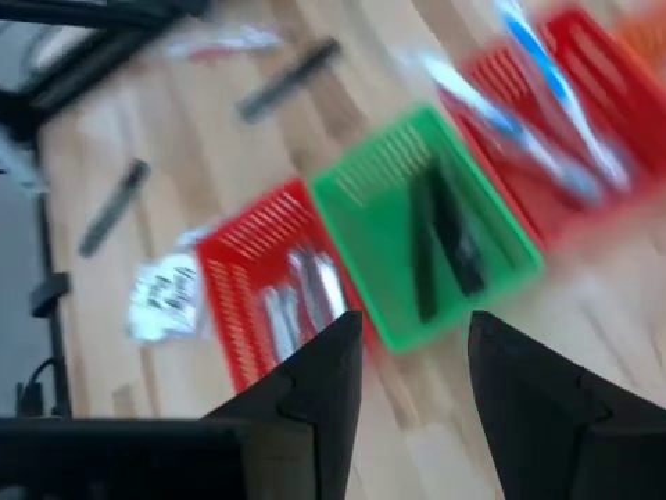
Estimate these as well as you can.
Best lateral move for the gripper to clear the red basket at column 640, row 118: left.
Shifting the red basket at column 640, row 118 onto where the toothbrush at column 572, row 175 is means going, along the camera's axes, 39 mm to the left, 36 mm down and 15 mm forward.
